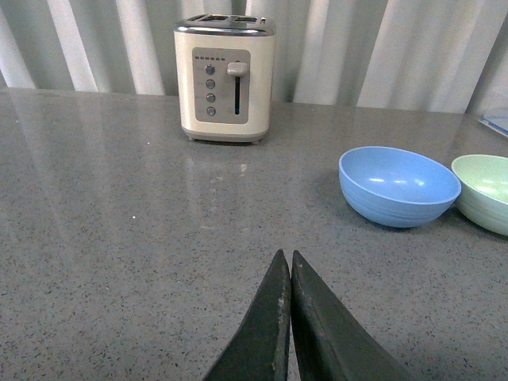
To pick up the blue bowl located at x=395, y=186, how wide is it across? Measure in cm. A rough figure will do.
11
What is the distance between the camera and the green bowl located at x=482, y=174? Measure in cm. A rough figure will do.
42
